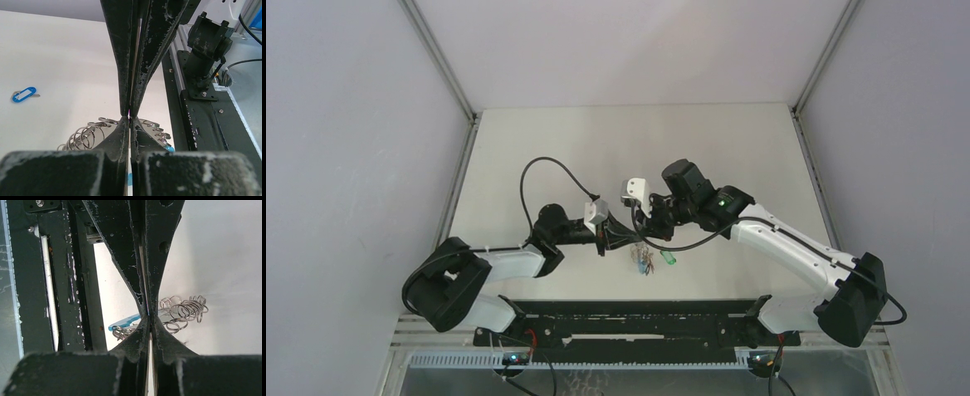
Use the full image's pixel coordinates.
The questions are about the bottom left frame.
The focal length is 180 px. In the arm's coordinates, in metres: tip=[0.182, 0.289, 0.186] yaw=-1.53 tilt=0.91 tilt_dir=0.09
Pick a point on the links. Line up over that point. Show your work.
Links: pixel (184, 308)
Spot straight below the gripper: (157, 309)
Offset right in the picture ~ 0.051 m
Offset up in the picture ~ 0.002 m
Picture right, in the arm's axes = (cos(yaw), sin(yaw)) = (cos(-1.53), sin(-1.53)) = (0.041, -0.999)
Picture up, in the arm's axes = (-sin(yaw), cos(yaw)) = (0.999, 0.041)
Move = offset right * picture right + offset up * picture up = 0.051 * (0.041, -0.999) + 0.002 * (0.999, 0.041) = (0.004, -0.051) m
Goal = tip + move = (0.182, 0.289) + (0.004, -0.051) = (0.186, 0.238) m
Distance to move = sqrt(0.004**2 + (-0.051)**2) = 0.051 m
Already lined up (within 0.02 m)? 0.051 >= 0.02, so no
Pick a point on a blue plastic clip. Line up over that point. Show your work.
Blue plastic clip: pixel (125, 321)
Spot straight below the gripper: (157, 309)
Offset right in the picture ~ -0.056 m
Offset up in the picture ~ -0.022 m
Picture right, in the arm's axes = (cos(yaw), sin(yaw)) = (cos(-1.53), sin(-1.53)) = (0.041, -0.999)
Picture up, in the arm's axes = (-sin(yaw), cos(yaw)) = (0.999, 0.041)
Move = offset right * picture right + offset up * picture up = -0.056 * (0.041, -0.999) + (-0.022) * (0.999, 0.041) = (-0.024, 0.055) m
Goal = tip + move = (0.182, 0.289) + (-0.024, 0.055) = (0.158, 0.344) m
Distance to move = sqrt((-0.024)**2 + 0.055**2) = 0.060 m
Already lined up (within 0.02 m)? 0.060 >= 0.02, so no
